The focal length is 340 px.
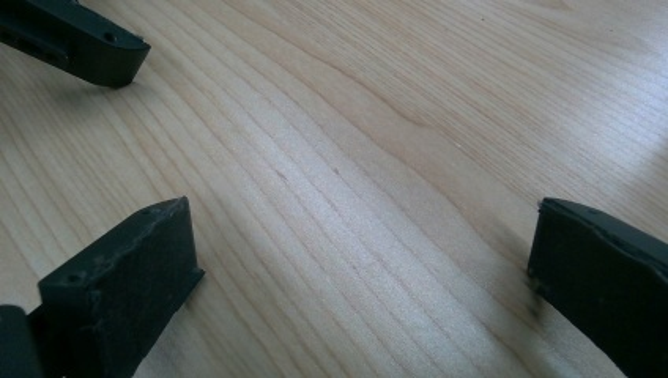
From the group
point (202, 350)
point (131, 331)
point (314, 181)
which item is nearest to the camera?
point (131, 331)

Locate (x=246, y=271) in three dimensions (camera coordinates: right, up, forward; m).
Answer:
(-0.024, -0.023, 0.096)

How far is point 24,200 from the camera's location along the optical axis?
106 millimetres

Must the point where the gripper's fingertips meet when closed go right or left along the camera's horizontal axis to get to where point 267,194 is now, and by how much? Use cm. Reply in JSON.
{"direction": "left", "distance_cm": 2.9}

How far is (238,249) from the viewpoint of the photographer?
99 mm

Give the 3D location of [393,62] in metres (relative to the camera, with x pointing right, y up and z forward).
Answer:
(0.023, 0.049, 0.132)

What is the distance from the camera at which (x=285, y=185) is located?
10.8 centimetres

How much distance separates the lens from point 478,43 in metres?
0.137

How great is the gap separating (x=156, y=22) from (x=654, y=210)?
0.630 feet

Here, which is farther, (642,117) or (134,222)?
(642,117)

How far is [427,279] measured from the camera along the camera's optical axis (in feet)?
0.311

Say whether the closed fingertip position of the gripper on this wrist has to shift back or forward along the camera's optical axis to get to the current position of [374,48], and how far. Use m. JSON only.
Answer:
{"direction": "forward", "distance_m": 0.023}

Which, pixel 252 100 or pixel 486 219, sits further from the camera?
pixel 252 100

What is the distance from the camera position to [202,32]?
0.458 feet

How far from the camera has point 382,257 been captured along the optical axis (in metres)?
0.098

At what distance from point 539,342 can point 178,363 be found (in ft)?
0.302

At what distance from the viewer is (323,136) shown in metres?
0.116

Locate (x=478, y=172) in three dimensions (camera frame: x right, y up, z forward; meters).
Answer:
(0.047, 0.005, 0.110)

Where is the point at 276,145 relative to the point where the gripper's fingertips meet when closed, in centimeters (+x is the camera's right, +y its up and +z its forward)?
(-2.8, 2.1, 0.2)

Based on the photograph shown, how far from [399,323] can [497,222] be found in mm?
42

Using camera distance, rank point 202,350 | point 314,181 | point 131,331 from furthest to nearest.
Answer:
1. point 314,181
2. point 202,350
3. point 131,331

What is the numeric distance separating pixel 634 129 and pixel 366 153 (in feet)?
0.307

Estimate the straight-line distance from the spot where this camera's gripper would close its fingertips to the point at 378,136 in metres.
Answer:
0.025

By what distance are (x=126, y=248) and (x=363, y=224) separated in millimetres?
62

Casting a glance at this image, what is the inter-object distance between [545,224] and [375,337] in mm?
49

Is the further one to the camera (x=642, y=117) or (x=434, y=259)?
(x=642, y=117)

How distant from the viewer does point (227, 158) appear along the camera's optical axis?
11.3 centimetres
